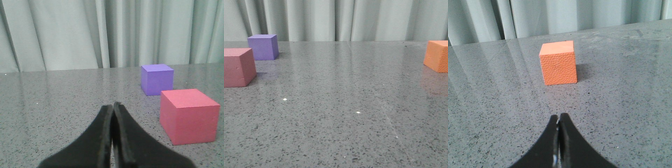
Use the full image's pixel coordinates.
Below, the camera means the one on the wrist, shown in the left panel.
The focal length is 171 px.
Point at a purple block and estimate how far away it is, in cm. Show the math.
Pixel: (157, 79)
Opposite edges: (140, 80), (173, 79)
Size in the image = √((173 - 140)² + (80 - 79)²) = 33 px
Actual size ≈ 8.2 cm
Distance from the camera = focal length · actual size / size in the image = 171 · 8.2 / 33 = 42.5 cm
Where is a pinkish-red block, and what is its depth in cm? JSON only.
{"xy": [188, 115], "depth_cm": 23.0}
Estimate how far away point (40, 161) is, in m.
0.225
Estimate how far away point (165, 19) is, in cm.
63.6
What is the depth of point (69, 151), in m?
0.064
